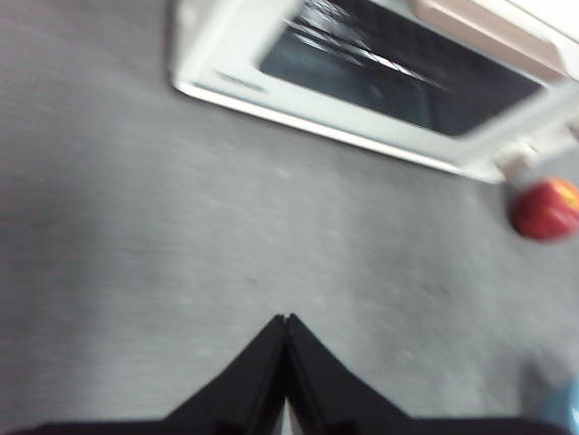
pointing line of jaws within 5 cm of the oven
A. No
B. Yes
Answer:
A
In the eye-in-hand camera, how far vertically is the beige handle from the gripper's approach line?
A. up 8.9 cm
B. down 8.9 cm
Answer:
A
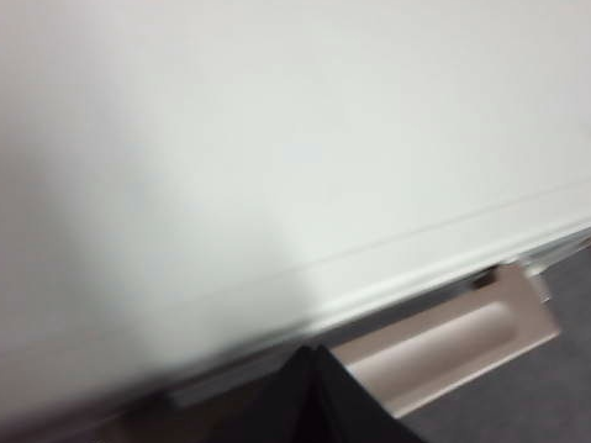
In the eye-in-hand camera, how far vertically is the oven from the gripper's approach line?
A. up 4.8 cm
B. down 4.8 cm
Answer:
A
